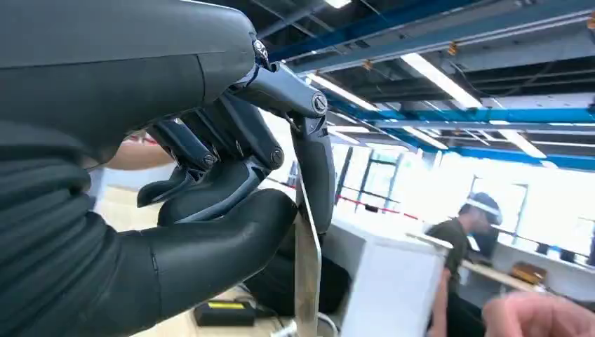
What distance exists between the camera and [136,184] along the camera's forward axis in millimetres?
1552

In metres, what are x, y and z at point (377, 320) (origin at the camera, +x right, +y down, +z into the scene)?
(0.128, 0.255, 0.508)

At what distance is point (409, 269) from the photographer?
20.75 inches

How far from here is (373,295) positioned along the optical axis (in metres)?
0.500

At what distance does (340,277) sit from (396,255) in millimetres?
250

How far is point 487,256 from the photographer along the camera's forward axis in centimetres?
236.5

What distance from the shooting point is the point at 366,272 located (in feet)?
1.610

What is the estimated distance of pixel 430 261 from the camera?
1.799 ft

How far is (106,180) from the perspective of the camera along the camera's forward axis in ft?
4.890

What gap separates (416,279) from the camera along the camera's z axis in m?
0.537

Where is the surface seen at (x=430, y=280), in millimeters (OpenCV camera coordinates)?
(237, 203, 552)

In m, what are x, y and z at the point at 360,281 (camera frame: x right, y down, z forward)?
(0.095, 0.180, 0.488)

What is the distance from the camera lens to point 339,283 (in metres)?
0.709
